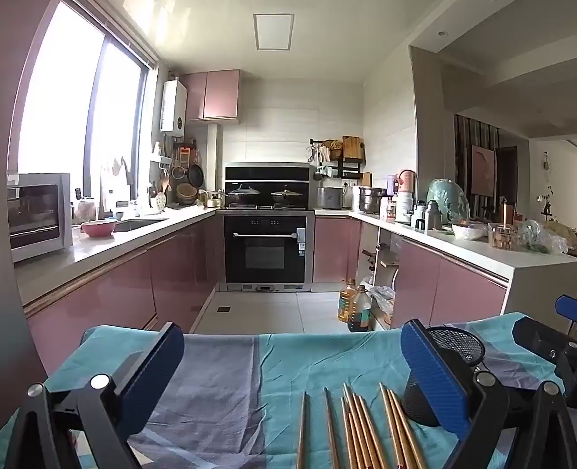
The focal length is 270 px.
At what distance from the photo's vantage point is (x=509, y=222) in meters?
1.012

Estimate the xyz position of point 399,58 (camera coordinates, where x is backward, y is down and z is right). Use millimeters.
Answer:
(-1787, -1499, 921)

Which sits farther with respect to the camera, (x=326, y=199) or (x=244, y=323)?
(x=326, y=199)

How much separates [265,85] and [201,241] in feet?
6.366

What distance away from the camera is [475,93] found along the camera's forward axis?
7.531 feet

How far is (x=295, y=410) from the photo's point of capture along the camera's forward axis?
275mm

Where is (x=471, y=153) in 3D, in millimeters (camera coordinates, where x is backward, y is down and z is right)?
(-3037, -1172, 2546)

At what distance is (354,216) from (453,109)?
7.716 feet

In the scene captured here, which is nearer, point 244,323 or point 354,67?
point 244,323

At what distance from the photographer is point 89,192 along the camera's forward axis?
1.416 meters

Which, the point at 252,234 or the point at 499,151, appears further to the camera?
the point at 499,151

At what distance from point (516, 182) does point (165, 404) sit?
16.478 feet

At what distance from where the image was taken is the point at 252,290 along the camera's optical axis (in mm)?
2546

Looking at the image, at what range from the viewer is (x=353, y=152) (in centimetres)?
288.6

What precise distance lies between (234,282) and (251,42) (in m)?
2.221

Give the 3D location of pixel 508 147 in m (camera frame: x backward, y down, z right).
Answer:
(-3.117, -1.467, 3.525)

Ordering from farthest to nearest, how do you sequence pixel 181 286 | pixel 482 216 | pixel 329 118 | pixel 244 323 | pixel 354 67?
pixel 482 216 > pixel 329 118 > pixel 354 67 > pixel 244 323 > pixel 181 286

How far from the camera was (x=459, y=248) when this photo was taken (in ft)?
2.837

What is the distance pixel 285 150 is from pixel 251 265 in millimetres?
1315

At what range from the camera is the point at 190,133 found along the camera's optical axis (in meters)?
2.745

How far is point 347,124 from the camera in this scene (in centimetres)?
288.6

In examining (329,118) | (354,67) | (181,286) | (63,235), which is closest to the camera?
(63,235)

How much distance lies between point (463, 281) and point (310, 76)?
8.795ft
